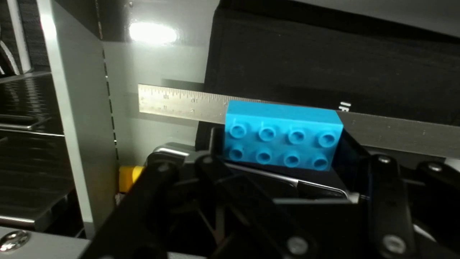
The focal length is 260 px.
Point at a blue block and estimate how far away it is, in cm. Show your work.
Location: (282, 135)
Edges: (224, 129), (338, 141)
Size in pixels = √((338 - 224)² + (141 - 129)²) = 115 px
Physical size ≈ 6.3 cm
Distance = focal length × physical size / size in pixels = 260 × 6.3 / 115 = 14.2 cm
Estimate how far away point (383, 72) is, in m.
0.197
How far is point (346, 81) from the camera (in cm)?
20.2
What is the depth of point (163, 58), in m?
0.239
